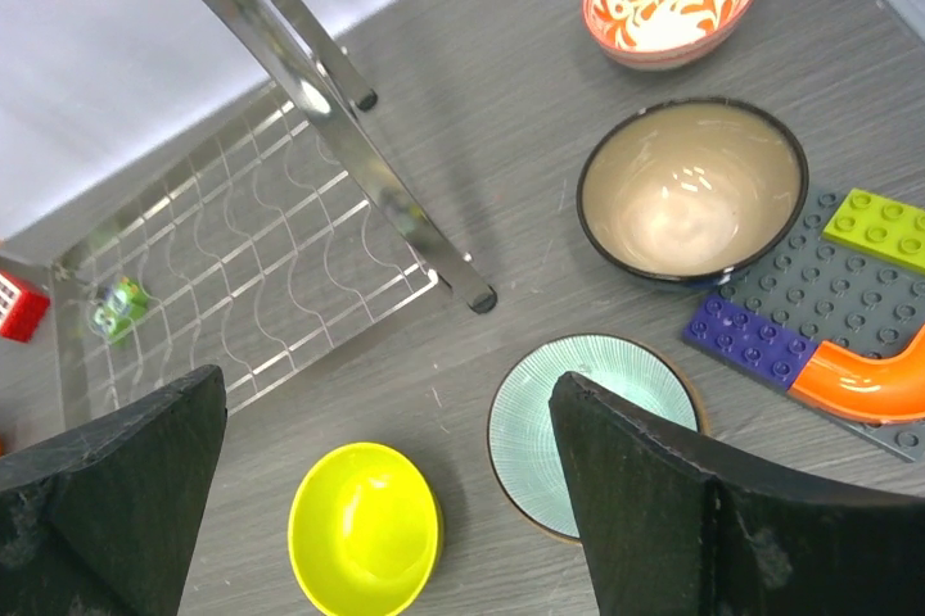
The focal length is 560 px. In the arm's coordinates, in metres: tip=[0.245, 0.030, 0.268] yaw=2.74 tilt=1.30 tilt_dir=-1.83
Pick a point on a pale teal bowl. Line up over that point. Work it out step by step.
Pale teal bowl: pixel (535, 430)
Going straight down, the gripper lands at: (570, 477)
Error right in the picture ≈ -0.011 m
Error up in the picture ≈ 0.024 m
Picture right, in the arm's axes = (cos(yaw), sin(yaw)) = (cos(2.74), sin(2.74)) = (-0.920, 0.391)
Picture up, in the arm's axes = (-sin(yaw), cos(yaw)) = (-0.391, -0.920)
Move = error right × picture right + error up × picture up = -0.011 × (-0.920, 0.391) + 0.024 × (-0.391, -0.920) = (0.001, -0.026) m
Goal = tip + move = (0.245, 0.030) + (0.001, -0.026) = (0.246, 0.004) m
Length of the move = √(0.001² + (-0.026)²) = 0.026 m
Already lined up (within 0.02 m)? 0.026 ≥ 0.02, so no
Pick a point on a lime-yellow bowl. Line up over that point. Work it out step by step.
Lime-yellow bowl: pixel (362, 526)
Going straight down, the gripper lands at: (570, 477)
Error right in the picture ≈ -0.150 m
Error up in the picture ≈ -0.029 m
Picture right, in the arm's axes = (cos(yaw), sin(yaw)) = (cos(2.74), sin(2.74)) = (-0.920, 0.391)
Picture up, in the arm's axes = (-sin(yaw), cos(yaw)) = (-0.391, -0.920)
Move = error right × picture right + error up × picture up = -0.150 × (-0.920, 0.391) + (-0.029) × (-0.391, -0.920) = (0.149, -0.032) m
Goal = tip + move = (0.245, 0.030) + (0.149, -0.032) = (0.394, -0.002) m
Length of the move = √(0.149² + (-0.032)²) = 0.152 m
Already lined up (within 0.02 m)? 0.152 ≥ 0.02, so no
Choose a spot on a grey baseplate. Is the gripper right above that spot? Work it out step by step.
Grey baseplate: pixel (785, 289)
Going straight down, the gripper lands at: (570, 477)
Error right in the picture ≈ 0.143 m
Error up in the picture ≈ 0.101 m
Picture right, in the arm's axes = (cos(yaw), sin(yaw)) = (cos(2.74), sin(2.74)) = (-0.920, 0.391)
Picture up, in the arm's axes = (-sin(yaw), cos(yaw)) = (-0.391, -0.920)
Move = error right × picture right + error up × picture up = 0.143 × (-0.920, 0.391) + 0.101 × (-0.391, -0.920) = (-0.171, -0.037) m
Goal = tip + move = (0.245, 0.030) + (-0.171, -0.037) = (0.074, -0.007) m
Length of the move = √((-0.171)² + (-0.037)²) = 0.175 m
Lined up (within 0.02 m)? 0.175 ≥ 0.02, so no
